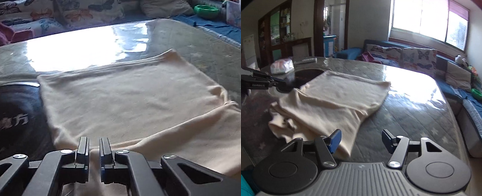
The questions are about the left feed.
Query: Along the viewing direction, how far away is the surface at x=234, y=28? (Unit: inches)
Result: roughly 68.8 inches
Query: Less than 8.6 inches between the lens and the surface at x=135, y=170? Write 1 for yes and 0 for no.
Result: 1
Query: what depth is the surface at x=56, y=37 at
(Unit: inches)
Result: roughly 21.8 inches
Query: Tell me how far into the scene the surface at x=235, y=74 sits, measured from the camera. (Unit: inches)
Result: roughly 16.1 inches
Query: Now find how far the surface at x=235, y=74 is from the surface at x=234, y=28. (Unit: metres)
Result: roughly 1.691 metres
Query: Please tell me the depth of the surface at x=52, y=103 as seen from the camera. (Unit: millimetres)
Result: roughly 306 millimetres
